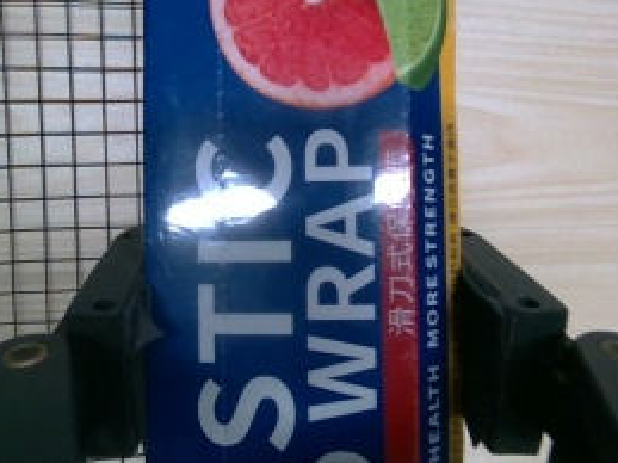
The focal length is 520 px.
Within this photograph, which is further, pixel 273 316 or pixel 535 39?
pixel 535 39

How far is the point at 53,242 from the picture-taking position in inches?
7.82

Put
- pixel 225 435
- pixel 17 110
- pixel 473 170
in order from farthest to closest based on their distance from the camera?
pixel 473 170, pixel 17 110, pixel 225 435

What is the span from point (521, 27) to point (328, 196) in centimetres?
21.5

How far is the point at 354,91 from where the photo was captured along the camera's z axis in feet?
0.225

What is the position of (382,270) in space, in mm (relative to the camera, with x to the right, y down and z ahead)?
(9, 5, 69)

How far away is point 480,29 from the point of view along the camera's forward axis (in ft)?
0.780

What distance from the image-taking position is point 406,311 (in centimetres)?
7.0

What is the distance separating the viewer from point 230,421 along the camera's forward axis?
0.218ft

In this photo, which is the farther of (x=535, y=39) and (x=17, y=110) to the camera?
(x=535, y=39)

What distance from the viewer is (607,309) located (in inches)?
10.57

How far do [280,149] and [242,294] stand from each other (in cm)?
2.0

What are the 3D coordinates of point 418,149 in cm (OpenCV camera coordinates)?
(1.4, -1.1, 7.0)

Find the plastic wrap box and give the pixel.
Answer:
(299, 237)

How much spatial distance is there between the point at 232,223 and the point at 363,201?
0.017m

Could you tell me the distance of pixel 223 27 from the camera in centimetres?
6.7

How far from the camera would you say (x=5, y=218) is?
0.192 metres

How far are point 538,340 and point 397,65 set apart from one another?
1.57 inches
